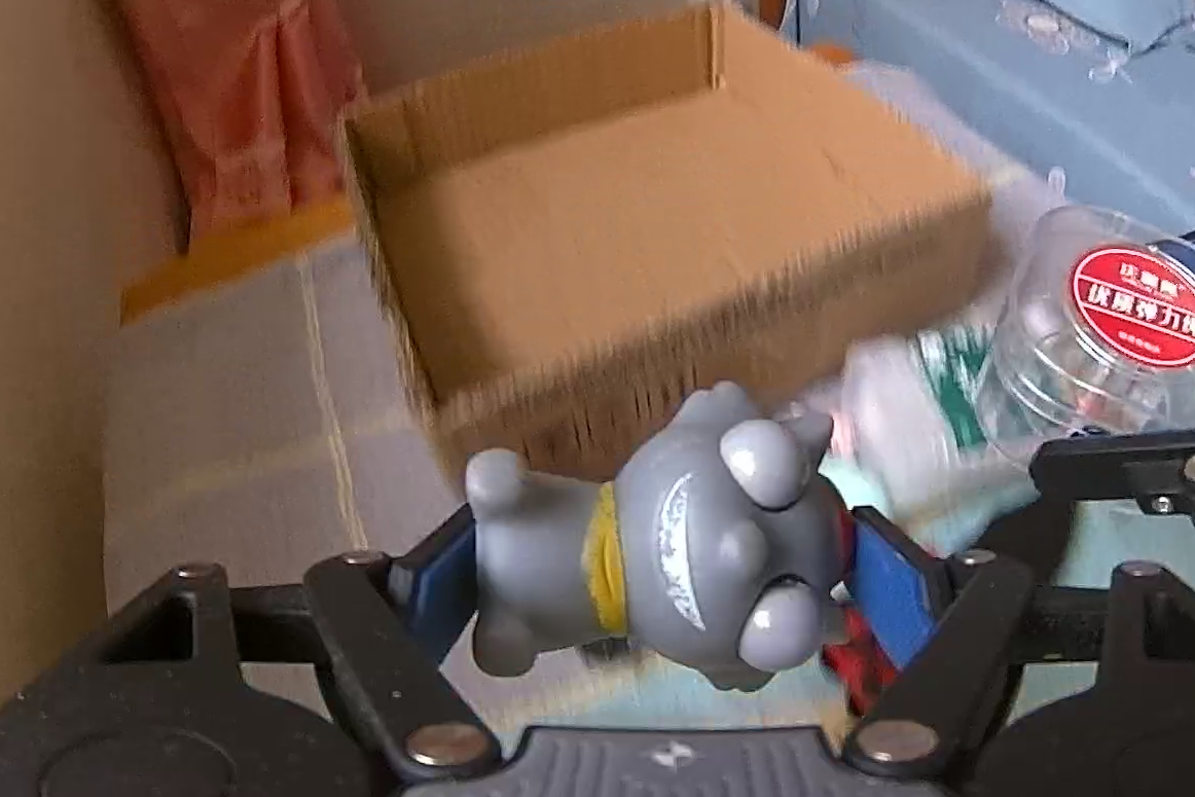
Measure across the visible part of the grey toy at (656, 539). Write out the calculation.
Real size ≈ 6.7 cm
Edges: (478, 548), (851, 531)
Size in the image = √((851 − 478)² + (548 − 531)²) = 373 px
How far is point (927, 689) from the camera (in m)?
0.065
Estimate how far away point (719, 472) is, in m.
0.127
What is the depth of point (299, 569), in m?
0.278
